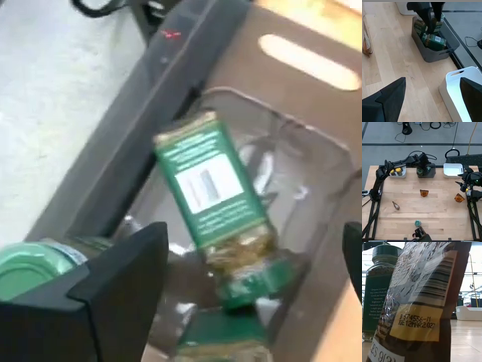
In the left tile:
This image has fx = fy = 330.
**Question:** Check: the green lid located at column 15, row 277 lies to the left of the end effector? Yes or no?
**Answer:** Yes

